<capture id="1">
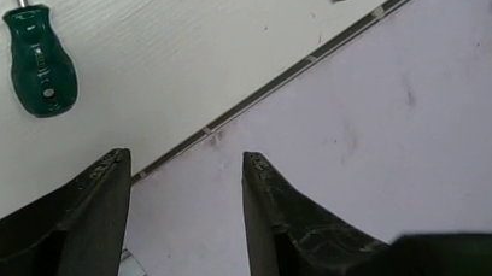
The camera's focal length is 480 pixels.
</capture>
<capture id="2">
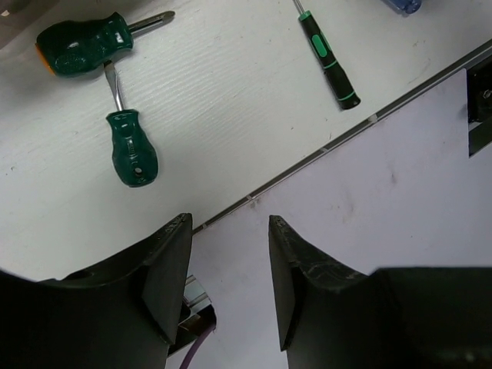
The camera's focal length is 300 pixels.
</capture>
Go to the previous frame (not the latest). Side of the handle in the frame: left.
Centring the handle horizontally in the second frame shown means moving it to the right.
